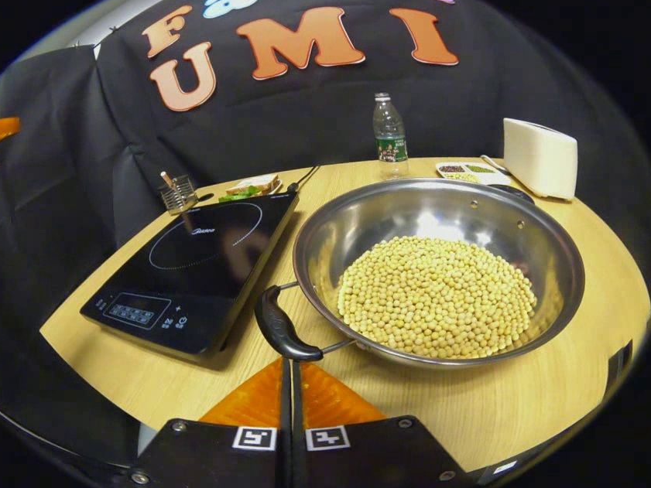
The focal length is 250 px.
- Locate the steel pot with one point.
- (473, 224)
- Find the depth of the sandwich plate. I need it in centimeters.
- Approx. 47.8 centimeters
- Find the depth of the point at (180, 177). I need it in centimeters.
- Approx. 55.7 centimeters
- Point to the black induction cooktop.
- (194, 267)
